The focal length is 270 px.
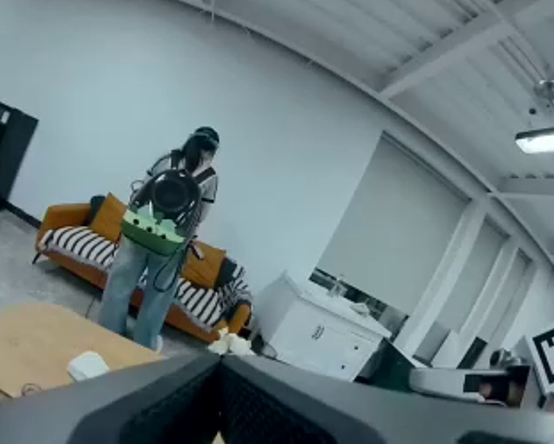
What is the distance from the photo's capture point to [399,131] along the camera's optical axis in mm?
2735

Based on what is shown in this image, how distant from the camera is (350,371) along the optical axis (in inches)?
92.62

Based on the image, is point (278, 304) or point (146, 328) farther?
point (278, 304)

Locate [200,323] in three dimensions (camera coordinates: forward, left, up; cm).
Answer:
(175.9, 51.7, -71.7)

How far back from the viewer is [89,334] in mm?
823

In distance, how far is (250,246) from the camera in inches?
98.49

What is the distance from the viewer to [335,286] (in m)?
2.673

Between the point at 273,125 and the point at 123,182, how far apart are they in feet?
4.851

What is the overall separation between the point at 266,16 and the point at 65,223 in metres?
2.508

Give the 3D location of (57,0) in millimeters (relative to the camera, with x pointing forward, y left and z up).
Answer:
(1742, 2128, 2388)

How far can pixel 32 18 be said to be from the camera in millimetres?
1688

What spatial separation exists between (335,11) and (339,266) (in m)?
2.326

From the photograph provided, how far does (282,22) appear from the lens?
2.185 m

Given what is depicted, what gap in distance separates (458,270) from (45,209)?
4680 mm

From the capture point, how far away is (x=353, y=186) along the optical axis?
8.796 ft

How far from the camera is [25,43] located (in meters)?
1.714

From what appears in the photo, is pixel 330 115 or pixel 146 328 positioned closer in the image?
pixel 146 328

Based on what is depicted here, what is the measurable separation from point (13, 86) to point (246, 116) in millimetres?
2458

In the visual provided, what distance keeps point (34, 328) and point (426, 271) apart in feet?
11.894

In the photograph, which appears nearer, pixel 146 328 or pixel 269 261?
pixel 146 328

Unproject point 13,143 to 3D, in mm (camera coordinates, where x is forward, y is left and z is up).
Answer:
(1677, 2347, 755)
